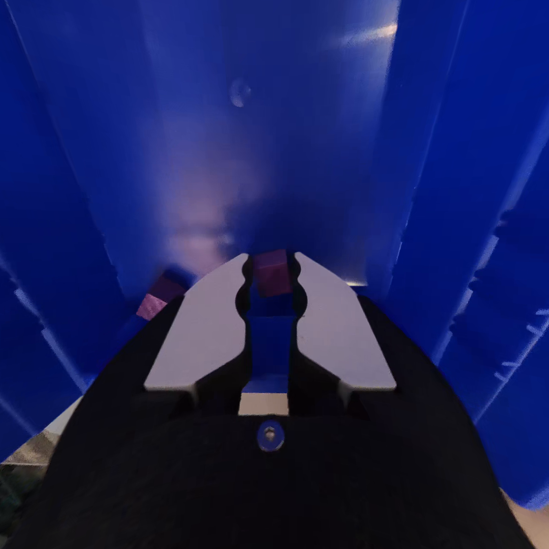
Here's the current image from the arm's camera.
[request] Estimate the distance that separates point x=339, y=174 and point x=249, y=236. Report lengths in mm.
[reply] 60 mm
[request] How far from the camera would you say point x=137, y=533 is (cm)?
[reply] 3.8 cm
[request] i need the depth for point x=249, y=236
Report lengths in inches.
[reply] 5.5 in
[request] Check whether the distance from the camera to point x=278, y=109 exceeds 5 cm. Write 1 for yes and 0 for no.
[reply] 1
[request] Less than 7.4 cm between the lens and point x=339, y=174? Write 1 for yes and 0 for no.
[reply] 0
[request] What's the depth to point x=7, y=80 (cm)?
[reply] 9.4 cm
